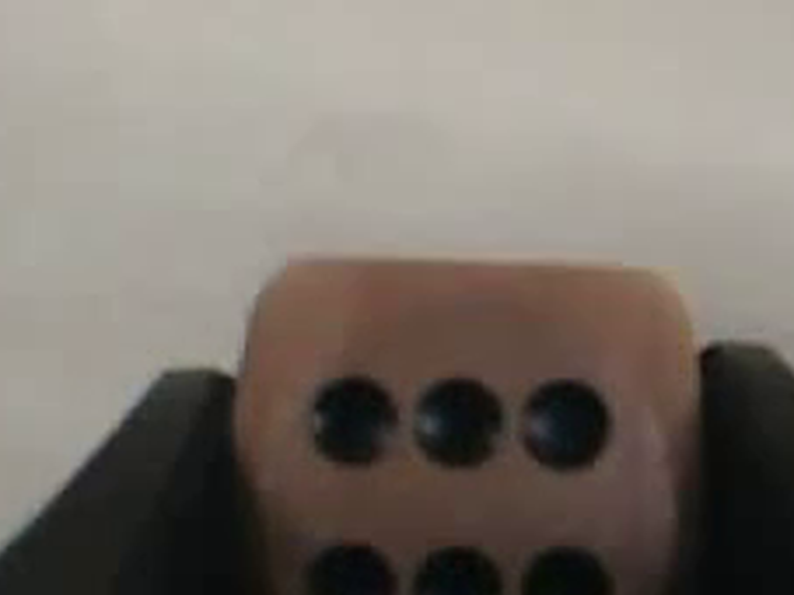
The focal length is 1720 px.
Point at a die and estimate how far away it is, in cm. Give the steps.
Pixel: (463, 435)
Endpoints: (246, 500), (694, 500)
Span in pixels = 694 - 246 = 448 px
Actual span ≈ 2.7 cm
Depth = focal length · actual span / span in pixels = 1720 · 2.7 / 448 = 10.4 cm
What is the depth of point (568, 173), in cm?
18.6
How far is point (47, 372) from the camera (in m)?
0.193
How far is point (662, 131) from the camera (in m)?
0.185
